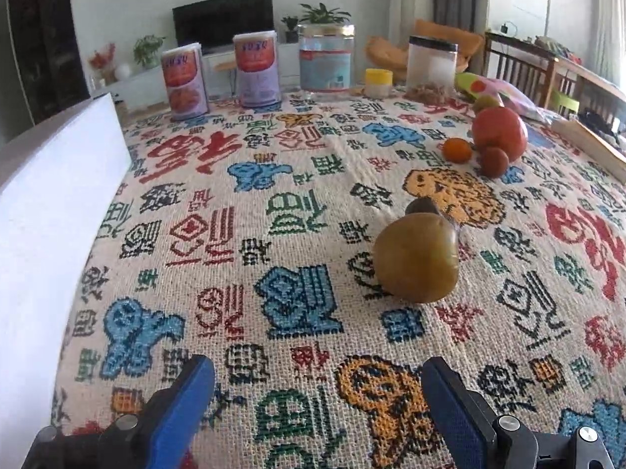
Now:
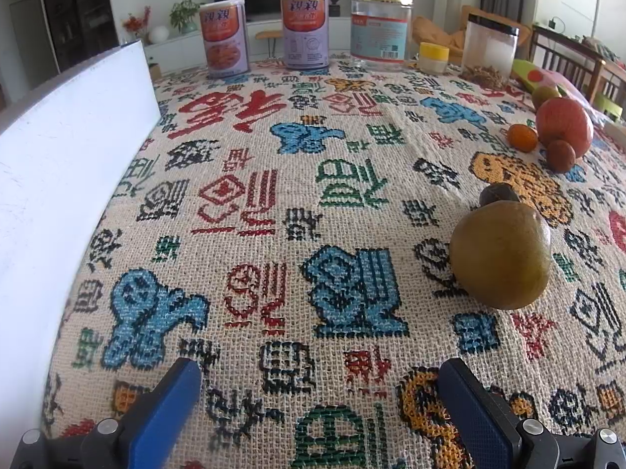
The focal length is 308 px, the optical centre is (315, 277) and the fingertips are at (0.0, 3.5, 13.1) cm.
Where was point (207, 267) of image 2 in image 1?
[180, 292]
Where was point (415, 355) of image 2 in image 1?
[349, 346]
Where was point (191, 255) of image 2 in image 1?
[167, 284]
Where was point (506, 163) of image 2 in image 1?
[439, 177]
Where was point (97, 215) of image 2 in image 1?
[85, 255]
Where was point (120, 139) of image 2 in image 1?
[99, 187]
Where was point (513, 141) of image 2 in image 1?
[448, 155]
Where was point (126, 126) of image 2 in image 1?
[102, 175]
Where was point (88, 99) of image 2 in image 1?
[69, 155]
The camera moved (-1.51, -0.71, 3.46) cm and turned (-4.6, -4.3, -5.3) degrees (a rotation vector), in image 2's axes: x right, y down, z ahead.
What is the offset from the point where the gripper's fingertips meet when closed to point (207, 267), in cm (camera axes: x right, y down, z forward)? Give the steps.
Same point in image 1: (180, 292)
Lens distortion: too large to triangulate
Depth: about 14.7 cm
Right of the camera: about -5.4 cm
Down from the camera: about -0.5 cm
From the fingertips = (right, down, depth) - fingertips = (-5.4, -0.5, 14.7) - (0.0, 3.5, 13.1) = (-5.4, -4.0, 1.6) cm
Would the fingertips close on that exact spot? no
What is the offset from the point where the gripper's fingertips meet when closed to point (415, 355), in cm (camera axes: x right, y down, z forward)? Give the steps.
Same point in image 1: (349, 346)
Lens distortion: too large to triangulate
Depth: about 11.7 cm
Right of the camera: about 4.0 cm
Down from the camera: about 3.2 cm
From the fingertips = (right, down, depth) - fingertips = (4.0, 3.2, 11.7) - (0.0, 3.5, 13.1) = (4.0, -0.3, -1.4) cm
Would the fingertips close on that exact spot? maybe
